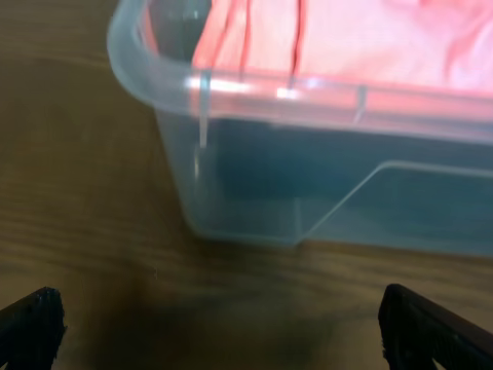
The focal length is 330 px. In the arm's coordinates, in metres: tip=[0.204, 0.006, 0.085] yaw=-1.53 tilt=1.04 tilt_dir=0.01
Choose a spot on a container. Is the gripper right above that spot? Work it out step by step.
Container: pixel (258, 185)
Going straight down, the gripper lands at: (199, 350)
Error right in the image ≈ 0.021 m
Error up in the image ≈ 0.058 m
Image right, in the arm's axes = (cos(yaw), sin(yaw)) = (cos(-1.53), sin(-1.53)) = (0.041, -0.999)
Image up, in the arm's axes = (-sin(yaw), cos(yaw)) = (0.999, 0.041)
Move = error right × image right + error up × image up = 0.021 × (0.041, -0.999) + 0.058 × (0.999, 0.041) = (0.059, -0.019) m
New position = tip + move = (0.204, 0.006) + (0.059, -0.019) = (0.263, -0.013) m
Distance to move = √(0.059² + (-0.019)²) = 0.062 m
Lined up (within 0.02 m)? 0.062 ≥ 0.02, so no
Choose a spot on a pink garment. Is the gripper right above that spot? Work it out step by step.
Pink garment: pixel (396, 41)
Going straight down, the gripper lands at: (199, 350)
Error right in the image ≈ 0.071 m
Error up in the image ≈ 0.096 m
Image right, in the arm's axes = (cos(yaw), sin(yaw)) = (cos(-1.53), sin(-1.53)) = (0.041, -0.999)
Image up, in the arm's axes = (-sin(yaw), cos(yaw)) = (0.999, 0.041)
Move = error right × image right + error up × image up = 0.071 × (0.041, -0.999) + 0.096 × (0.999, 0.041) = (0.099, -0.067) m
New position = tip + move = (0.204, 0.006) + (0.099, -0.067) = (0.303, -0.061) m
Distance to move = √(0.099² + (-0.067)²) = 0.120 m
Lined up (within 0.02 m)? 0.120 ≥ 0.02, so no
